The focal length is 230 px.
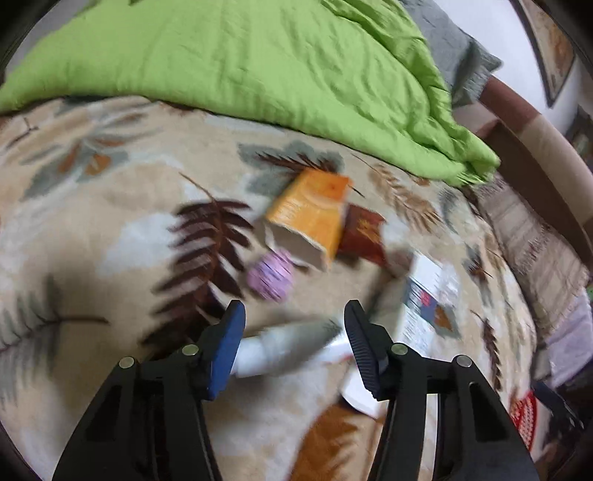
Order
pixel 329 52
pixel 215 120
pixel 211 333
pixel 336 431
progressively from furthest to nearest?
pixel 329 52
pixel 215 120
pixel 336 431
pixel 211 333

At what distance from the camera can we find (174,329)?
11.0 centimetres

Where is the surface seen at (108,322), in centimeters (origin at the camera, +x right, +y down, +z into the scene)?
(-10.2, 4.1, 8.9)

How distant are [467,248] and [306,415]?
0.423m

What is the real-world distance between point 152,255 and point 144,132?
0.527 feet

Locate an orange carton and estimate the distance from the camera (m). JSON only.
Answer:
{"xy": [311, 218], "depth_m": 0.166}

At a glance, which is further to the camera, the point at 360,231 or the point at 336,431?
the point at 360,231

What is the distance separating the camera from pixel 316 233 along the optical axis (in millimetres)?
158

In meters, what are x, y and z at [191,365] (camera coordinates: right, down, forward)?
(-0.037, 0.042, 0.067)

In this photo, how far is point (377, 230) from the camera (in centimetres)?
19.3

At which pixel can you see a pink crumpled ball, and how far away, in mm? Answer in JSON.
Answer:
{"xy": [271, 274], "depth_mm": 137}

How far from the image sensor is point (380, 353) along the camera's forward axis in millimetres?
73

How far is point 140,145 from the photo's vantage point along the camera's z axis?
17.1 cm

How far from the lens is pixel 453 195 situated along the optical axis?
0.493 metres

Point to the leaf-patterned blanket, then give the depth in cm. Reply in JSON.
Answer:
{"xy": [111, 222], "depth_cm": 11.3}

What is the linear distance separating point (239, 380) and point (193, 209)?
0.404 feet

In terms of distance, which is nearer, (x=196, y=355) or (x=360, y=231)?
(x=196, y=355)

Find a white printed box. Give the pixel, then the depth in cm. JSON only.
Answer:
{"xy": [426, 300], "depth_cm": 16.2}

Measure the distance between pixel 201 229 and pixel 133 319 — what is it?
0.080m

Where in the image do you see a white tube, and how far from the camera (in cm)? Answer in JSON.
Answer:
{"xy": [285, 346], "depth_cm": 10.7}

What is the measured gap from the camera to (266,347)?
10.6cm

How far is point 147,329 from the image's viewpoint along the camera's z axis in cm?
10.0
